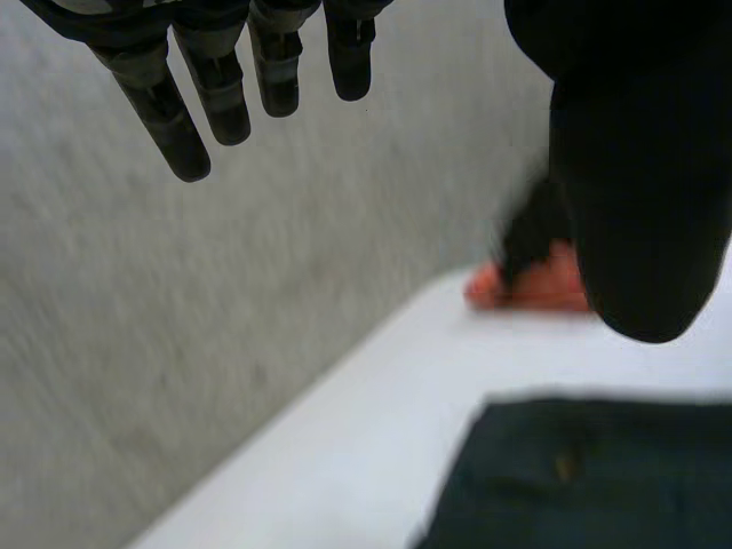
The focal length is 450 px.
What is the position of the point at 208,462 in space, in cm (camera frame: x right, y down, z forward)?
(-22.0, 25.6, 62.1)

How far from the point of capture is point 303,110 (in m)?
0.798

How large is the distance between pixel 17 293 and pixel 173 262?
17.8 centimetres

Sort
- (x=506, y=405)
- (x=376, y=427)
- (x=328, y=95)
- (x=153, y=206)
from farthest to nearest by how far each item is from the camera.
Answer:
(x=328, y=95) → (x=153, y=206) → (x=376, y=427) → (x=506, y=405)

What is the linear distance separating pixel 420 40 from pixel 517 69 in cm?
40.1

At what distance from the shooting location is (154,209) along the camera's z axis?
24.43 inches

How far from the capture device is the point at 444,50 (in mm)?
1075

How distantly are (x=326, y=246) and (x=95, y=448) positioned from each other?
44.7 centimetres

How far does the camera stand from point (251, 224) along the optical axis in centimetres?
70.8

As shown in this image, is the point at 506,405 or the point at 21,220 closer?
the point at 506,405

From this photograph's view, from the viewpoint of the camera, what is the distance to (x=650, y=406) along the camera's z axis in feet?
1.122

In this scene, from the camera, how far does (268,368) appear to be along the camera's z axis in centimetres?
69.5

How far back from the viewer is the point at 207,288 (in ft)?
2.141

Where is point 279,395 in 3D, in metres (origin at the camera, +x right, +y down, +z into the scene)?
(-0.137, 0.182, 0.700)

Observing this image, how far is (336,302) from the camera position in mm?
791

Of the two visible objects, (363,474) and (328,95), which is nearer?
(363,474)

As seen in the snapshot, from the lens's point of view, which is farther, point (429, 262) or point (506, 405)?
point (429, 262)

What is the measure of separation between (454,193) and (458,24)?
456 mm

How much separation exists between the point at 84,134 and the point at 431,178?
65.5cm

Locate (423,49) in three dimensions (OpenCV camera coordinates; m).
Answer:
(0.130, -0.528, 1.029)

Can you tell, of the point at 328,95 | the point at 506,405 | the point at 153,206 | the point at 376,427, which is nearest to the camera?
the point at 506,405

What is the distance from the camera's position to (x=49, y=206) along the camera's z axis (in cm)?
54.5

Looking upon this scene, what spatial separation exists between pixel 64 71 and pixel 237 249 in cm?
31.5
